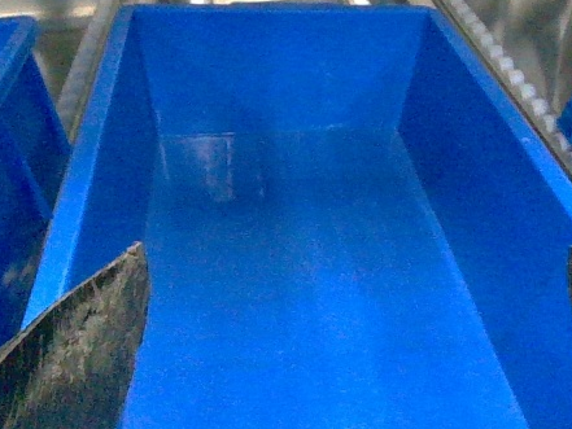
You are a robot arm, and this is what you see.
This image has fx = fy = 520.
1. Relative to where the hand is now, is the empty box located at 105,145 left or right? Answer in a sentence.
That's left.
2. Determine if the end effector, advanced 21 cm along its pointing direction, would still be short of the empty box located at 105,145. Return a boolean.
true
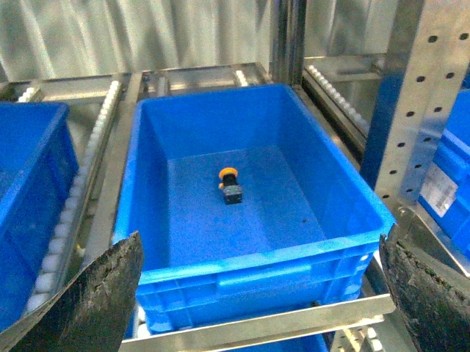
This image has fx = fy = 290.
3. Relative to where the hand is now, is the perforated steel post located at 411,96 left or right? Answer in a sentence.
That's right.
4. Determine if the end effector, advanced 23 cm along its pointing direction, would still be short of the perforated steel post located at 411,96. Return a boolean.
true
